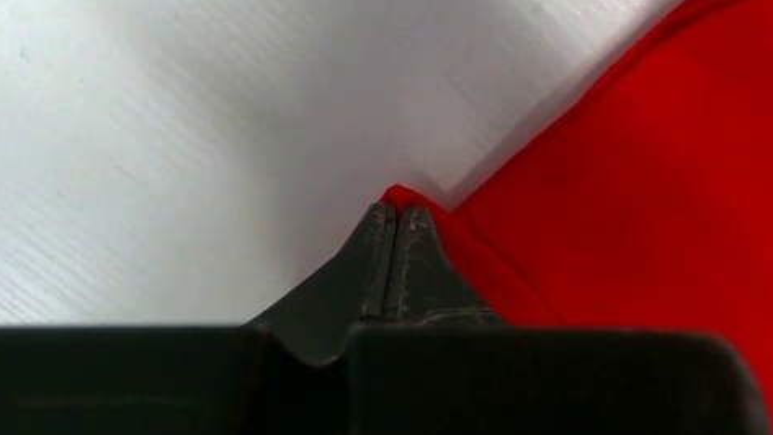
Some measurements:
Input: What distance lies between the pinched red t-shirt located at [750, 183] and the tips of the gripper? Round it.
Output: 0.09 metres
